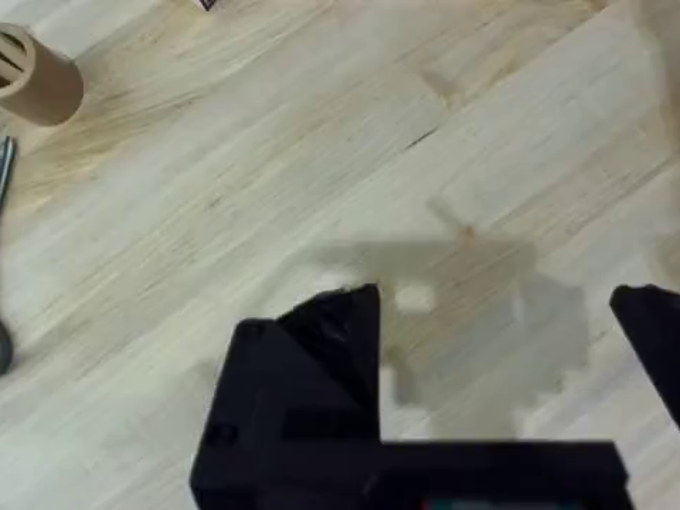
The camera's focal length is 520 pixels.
the cardboard tube at pixel (27,75) depth (from camera)	0.398m
the spot at (502,298) depth (from camera)	0.398m
the spot at (604,223) depth (from camera)	0.395m
the spot at (138,398) depth (from camera)	0.420m
the spot at (65,61) depth (from camera)	0.439m
the spot at (380,23) depth (from camera)	0.433m
measured distance the cardboard tube at pixel (27,75) to the spot at (502,298)	0.392m
range to the spot at (211,196)	0.432m
